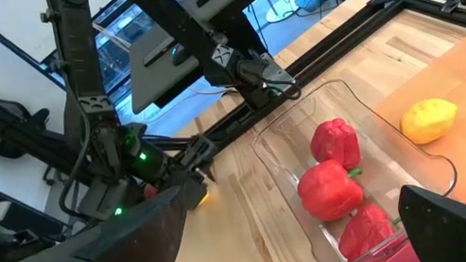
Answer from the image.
- how far ahead along the gripper direction is the bumpy yellow lemon at 427,121
Use centimeters.
= 30.2
- What lateral offset separates the red pepper at 331,193 from the gripper's fingertips? Use centimeters.
= right: 6.7
- I need to center on the bumpy yellow lemon at 427,121. Shift left or right?
= right
- If we only count the gripper's forward direction, how far is the red pepper at 331,193 from the fingertips? Use centimeters.
= 25.7
